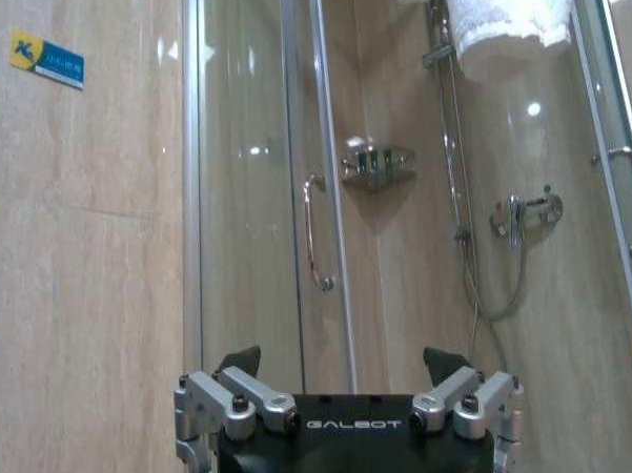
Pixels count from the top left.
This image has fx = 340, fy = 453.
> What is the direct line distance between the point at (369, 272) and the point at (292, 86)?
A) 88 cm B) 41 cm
A
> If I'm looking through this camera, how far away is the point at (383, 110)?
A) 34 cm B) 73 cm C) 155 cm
C
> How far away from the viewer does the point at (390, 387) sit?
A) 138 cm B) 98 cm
A
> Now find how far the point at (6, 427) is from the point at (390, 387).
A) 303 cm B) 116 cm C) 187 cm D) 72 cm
B
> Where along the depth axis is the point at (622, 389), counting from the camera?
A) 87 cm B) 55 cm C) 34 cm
A
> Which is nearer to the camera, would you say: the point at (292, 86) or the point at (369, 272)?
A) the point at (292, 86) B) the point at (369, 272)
A
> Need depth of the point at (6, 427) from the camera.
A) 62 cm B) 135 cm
A
